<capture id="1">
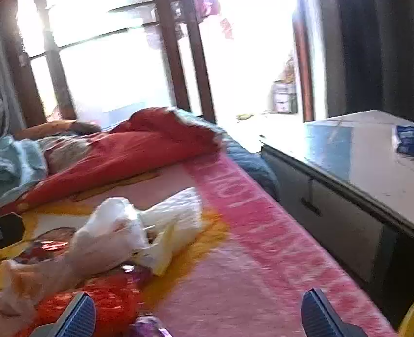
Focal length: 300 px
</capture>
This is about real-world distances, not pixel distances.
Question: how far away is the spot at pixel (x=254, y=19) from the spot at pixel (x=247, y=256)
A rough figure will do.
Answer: 2532 millimeters.

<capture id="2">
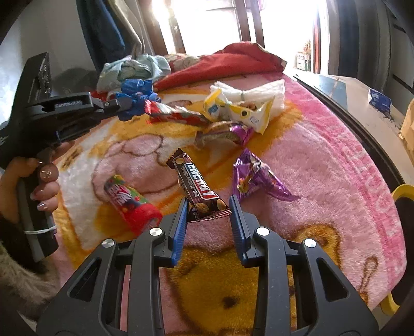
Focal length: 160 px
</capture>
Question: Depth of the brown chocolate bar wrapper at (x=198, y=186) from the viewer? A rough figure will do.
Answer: 121 millimeters.

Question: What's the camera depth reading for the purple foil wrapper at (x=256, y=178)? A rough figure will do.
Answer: 132 millimeters.

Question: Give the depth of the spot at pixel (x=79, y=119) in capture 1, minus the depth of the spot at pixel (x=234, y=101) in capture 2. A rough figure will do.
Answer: 1349 millimeters.

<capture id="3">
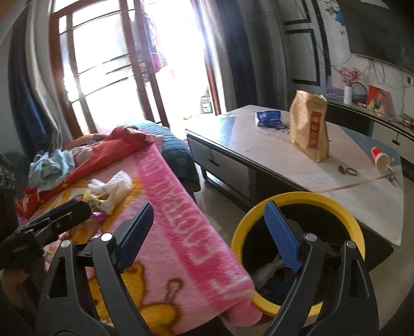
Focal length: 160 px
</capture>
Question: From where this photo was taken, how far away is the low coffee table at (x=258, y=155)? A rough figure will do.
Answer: 644 millimeters.

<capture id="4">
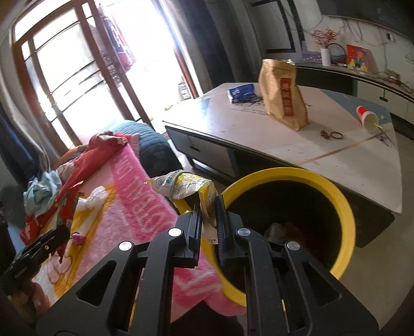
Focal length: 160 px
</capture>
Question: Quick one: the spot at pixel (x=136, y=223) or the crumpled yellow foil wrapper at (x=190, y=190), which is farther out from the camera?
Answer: The spot at pixel (x=136, y=223).

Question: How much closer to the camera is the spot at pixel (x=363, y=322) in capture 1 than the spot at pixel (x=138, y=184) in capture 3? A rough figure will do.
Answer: 172 millimeters.

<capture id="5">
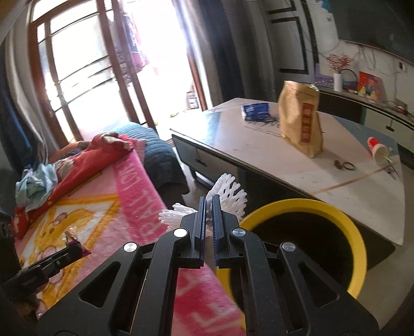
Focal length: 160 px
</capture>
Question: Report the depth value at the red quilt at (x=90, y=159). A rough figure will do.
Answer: 474 millimeters.

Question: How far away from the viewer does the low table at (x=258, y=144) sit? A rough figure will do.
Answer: 638 millimeters.

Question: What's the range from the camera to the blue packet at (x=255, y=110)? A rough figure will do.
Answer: 834 millimeters.

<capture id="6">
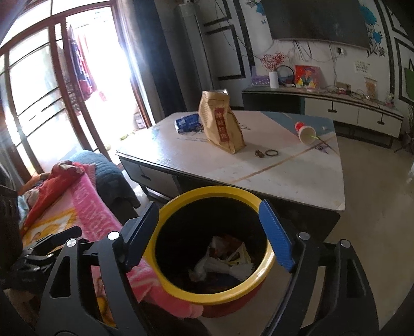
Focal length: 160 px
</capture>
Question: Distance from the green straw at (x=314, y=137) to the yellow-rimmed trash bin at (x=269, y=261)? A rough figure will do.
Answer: 499 millimeters.

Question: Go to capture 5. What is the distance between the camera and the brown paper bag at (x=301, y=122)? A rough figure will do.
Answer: 452 millimeters.

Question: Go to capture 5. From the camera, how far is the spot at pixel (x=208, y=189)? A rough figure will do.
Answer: 1095 millimeters.

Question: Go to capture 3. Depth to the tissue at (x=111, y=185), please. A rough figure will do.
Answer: 340 millimeters.

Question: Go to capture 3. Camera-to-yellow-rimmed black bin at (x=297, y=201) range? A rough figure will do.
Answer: 313 millimeters.

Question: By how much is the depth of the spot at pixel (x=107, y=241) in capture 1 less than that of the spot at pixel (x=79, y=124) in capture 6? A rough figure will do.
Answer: 959 millimeters.

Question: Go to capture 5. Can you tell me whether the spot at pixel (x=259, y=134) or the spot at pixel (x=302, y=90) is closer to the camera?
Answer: The spot at pixel (x=302, y=90).

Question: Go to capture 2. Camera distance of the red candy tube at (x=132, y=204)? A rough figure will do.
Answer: 141 millimeters.

